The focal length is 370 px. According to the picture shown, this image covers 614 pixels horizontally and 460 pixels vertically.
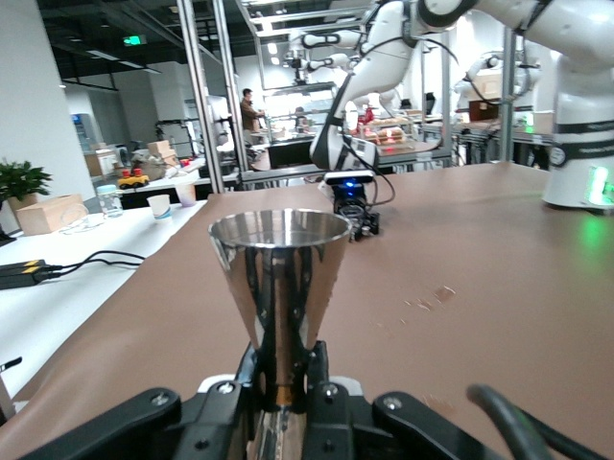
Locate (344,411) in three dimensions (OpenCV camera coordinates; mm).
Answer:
(10, 53, 111)

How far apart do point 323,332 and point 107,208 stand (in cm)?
119.9

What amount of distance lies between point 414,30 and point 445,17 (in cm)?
7.6

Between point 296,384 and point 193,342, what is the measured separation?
41.3 cm

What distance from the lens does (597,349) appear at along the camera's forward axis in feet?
1.30

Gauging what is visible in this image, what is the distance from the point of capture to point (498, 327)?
17.92 inches

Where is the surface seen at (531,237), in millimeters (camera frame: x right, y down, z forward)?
(431, 6, 719)

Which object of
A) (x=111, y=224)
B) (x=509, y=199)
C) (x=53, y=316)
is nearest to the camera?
(x=53, y=316)

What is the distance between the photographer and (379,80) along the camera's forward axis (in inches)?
34.16

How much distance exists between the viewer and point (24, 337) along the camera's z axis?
22.83 inches

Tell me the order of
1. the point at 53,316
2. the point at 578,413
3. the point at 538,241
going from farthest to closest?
the point at 538,241
the point at 53,316
the point at 578,413

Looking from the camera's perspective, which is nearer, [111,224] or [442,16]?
[442,16]

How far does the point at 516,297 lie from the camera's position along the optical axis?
516 mm

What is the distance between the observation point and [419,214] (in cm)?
94.5

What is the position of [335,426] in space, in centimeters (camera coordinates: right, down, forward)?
(0.7, 5.1, 9.8)

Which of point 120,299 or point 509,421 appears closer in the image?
point 509,421

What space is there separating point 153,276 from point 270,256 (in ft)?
2.35

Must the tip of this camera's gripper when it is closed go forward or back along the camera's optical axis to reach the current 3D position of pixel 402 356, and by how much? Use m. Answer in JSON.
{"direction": "forward", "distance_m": 0.262}

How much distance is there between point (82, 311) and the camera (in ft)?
2.12

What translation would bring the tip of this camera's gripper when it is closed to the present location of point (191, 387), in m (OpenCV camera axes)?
(-0.123, 0.110, 0.250)

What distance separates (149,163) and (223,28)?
899mm

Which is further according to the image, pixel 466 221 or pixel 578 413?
pixel 466 221

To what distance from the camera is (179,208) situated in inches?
55.79

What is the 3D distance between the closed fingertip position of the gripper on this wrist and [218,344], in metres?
0.35

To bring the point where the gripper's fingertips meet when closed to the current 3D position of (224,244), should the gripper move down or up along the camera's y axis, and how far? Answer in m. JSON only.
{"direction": "up", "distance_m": 0.059}

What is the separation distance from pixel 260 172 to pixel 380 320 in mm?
1658

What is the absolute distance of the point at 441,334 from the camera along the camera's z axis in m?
0.46
